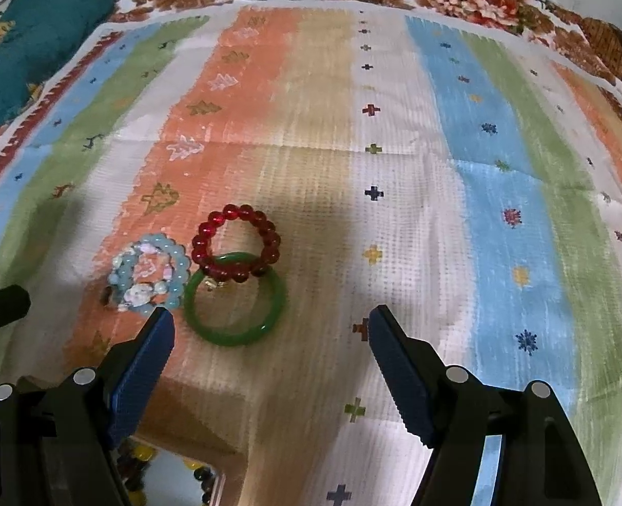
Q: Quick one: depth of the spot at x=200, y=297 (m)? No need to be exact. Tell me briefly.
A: The distance from the camera to the spot at x=200, y=297 is 0.22 meters.
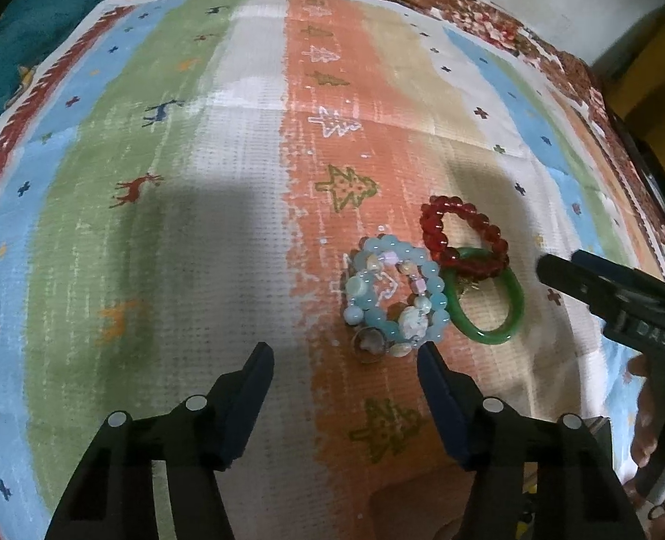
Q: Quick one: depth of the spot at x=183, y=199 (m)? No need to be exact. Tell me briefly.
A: The distance from the camera to the spot at x=183, y=199 is 0.16 meters.
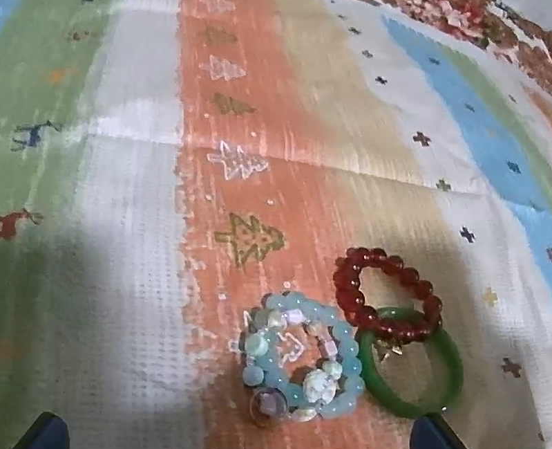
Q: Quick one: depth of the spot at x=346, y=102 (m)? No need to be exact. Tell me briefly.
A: The distance from the camera to the spot at x=346, y=102 is 0.41 meters.
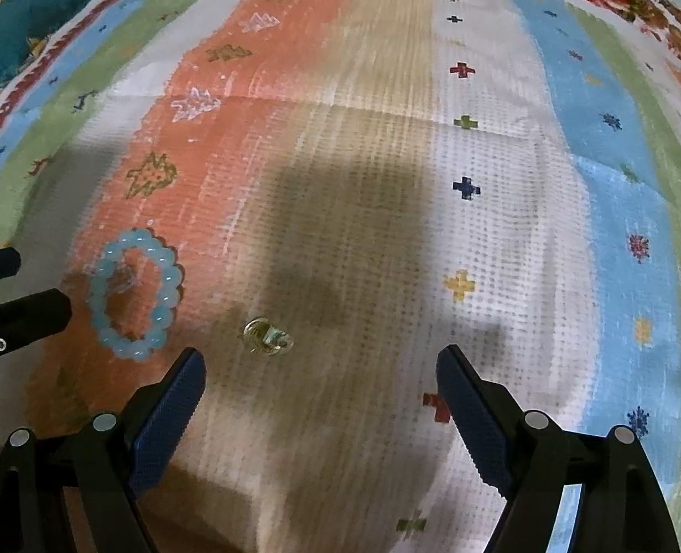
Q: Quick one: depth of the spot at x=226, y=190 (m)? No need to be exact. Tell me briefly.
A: The distance from the camera to the spot at x=226, y=190 is 0.18 meters.
